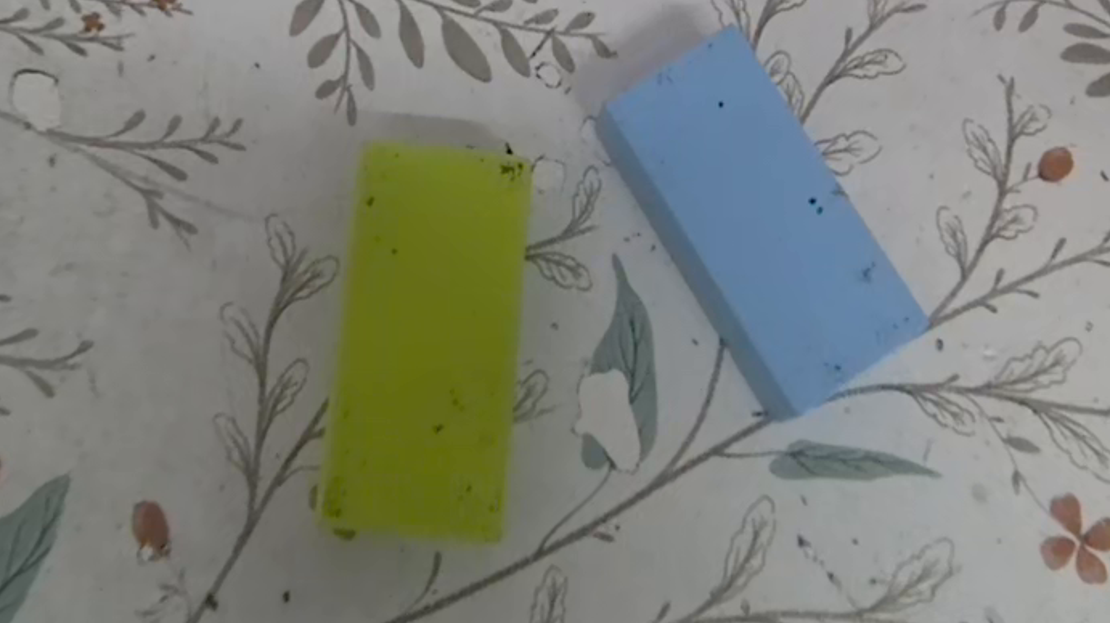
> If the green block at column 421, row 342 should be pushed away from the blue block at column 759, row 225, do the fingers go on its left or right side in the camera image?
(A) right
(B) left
A
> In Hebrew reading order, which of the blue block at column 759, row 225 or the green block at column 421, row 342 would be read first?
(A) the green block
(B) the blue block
B
